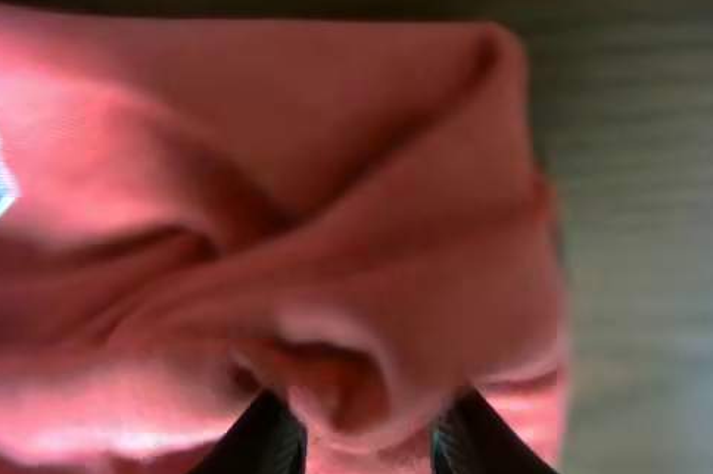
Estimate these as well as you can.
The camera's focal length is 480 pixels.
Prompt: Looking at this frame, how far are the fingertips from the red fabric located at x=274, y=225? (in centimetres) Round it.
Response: 4 cm

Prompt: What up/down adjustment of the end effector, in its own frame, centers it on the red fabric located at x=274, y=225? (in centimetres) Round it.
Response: up by 4 cm

